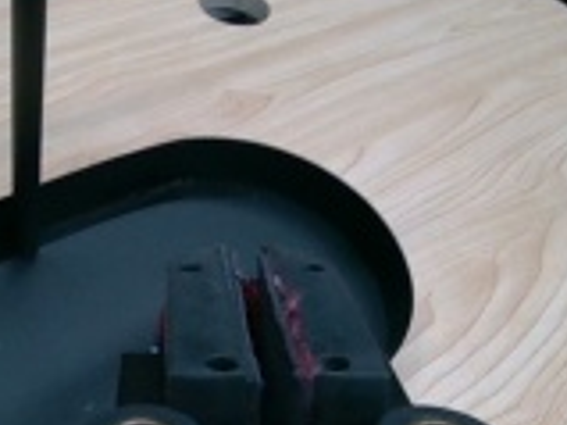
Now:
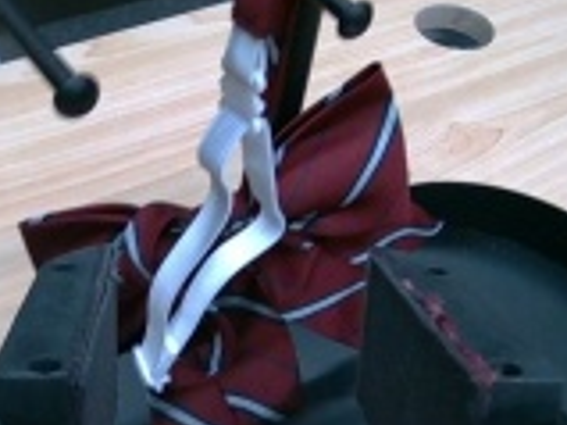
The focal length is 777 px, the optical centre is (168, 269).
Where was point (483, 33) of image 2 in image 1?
[260, 12]
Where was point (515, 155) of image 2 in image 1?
[281, 118]
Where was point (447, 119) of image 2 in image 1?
[222, 87]
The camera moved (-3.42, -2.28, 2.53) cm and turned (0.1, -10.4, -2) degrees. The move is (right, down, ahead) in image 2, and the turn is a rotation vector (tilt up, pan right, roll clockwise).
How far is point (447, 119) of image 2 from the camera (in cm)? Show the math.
Same point in image 1: (222, 87)
Lens distortion: small
With the camera's turn undone = (222, 87) rotated by (-0.1, 10.4, 2) degrees = (374, 87)
Parallax in x = 374 - 447 = -73 px
Pixels from centre = 374 - 168 = 206 px
Depth = (focal length × move right - pixels from centre × move ahead) / parallax = (777 × (-3.42) - 206 × 2.53) / (-73) = (-2657.34 - 521.18) / (-73) = -3178.52 / (-73) = 43.5 cm
